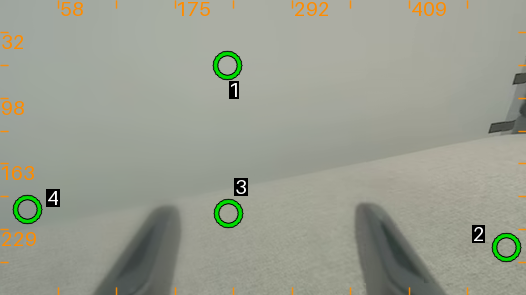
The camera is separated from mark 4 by 0.523 metres.
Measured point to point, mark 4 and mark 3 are 0.315 metres apart.
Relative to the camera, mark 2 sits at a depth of 0.325 metres.
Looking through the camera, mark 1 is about 0.551 metres away.
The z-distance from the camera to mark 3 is 0.349 metres.
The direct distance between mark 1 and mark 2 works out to 0.364 metres.
